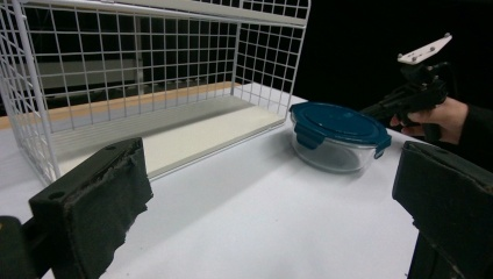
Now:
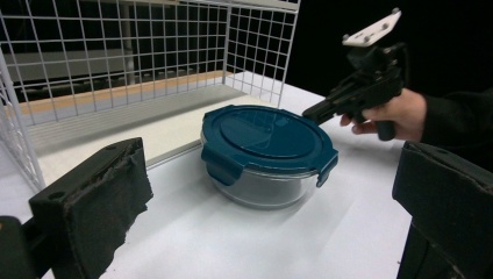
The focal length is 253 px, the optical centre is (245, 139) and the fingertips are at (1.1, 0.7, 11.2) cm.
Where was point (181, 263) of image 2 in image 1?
[190, 266]
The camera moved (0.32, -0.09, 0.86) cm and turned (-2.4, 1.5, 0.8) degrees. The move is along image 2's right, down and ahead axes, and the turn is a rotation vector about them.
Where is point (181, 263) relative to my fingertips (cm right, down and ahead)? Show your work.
Match in image 1: (190, 266)
Lens distortion: small
Without the rotation = (190, 266) rotated by (2.4, -1.5, -0.8) degrees = (186, 254)
Parallax in y = 254 - 263 = -9 px, too small to triangulate
Estimated depth ≈ 20.6 cm
Right of the camera = (x - centre x) · depth / focal length = (181 - 245) · 20.6 / 253 = -5.2 cm
Down from the camera = (y - centre y) · depth / focal length = (263 - 139) · 20.6 / 253 = 10.1 cm
Offset = (right, down, depth) - fingertips = (-5.2, 10.1, 20.6) - (1.1, 0.7, 11.2) = (-6.3, 9.4, 9.4) cm
Would the fingertips close on that exact spot? no
